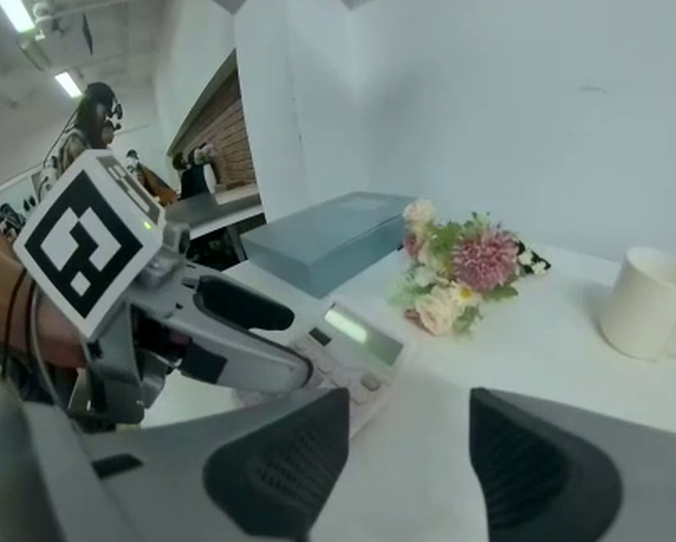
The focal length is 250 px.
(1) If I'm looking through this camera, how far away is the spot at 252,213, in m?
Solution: Maybe 1.244 m.
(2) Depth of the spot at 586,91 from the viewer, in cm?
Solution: 23.1 cm, roughly.
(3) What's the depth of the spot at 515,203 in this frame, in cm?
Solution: Its depth is about 41.5 cm.
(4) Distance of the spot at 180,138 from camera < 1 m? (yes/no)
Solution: no
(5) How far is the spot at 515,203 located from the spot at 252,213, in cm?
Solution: approx 114.2 cm
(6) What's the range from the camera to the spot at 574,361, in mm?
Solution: Looks like 171 mm.
